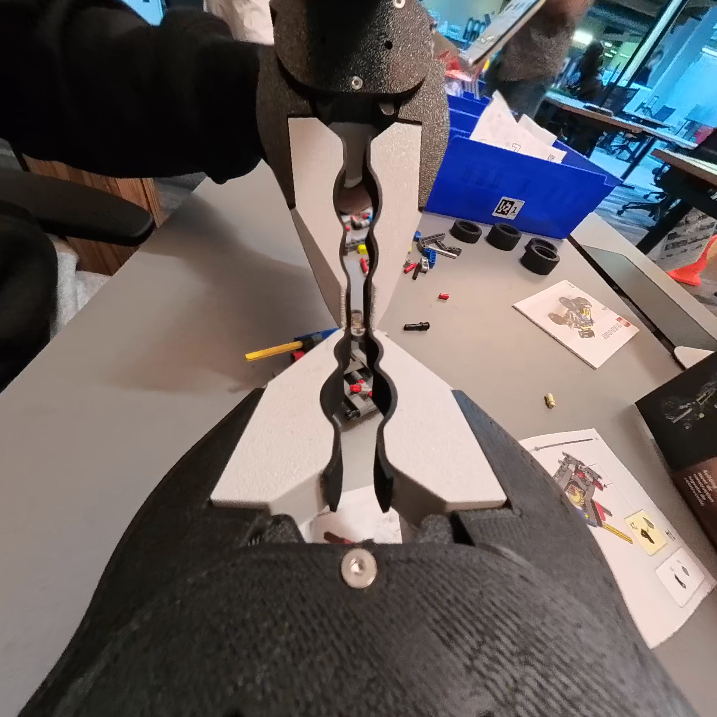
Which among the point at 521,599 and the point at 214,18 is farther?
the point at 214,18

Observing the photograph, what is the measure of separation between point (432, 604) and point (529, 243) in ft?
1.723

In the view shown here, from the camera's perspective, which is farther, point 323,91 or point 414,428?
point 323,91

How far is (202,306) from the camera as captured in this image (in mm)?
241

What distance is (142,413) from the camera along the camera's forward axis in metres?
0.176

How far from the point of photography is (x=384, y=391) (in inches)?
3.95

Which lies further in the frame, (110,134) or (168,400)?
(110,134)

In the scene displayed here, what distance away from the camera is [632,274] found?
0.491 meters

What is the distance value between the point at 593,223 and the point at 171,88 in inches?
29.92

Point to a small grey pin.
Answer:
(356,325)

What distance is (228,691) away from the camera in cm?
3.8

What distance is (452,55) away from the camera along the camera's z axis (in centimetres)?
113.2

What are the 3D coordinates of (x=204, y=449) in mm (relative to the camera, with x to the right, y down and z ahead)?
(-38, 22, 74)

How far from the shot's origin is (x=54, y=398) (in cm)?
17.1

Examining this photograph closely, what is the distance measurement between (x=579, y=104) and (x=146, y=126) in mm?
3806

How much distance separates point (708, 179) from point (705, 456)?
1.988 m

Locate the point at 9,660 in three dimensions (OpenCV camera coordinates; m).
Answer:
(-0.126, 0.109, 0.109)

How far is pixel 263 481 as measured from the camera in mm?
67
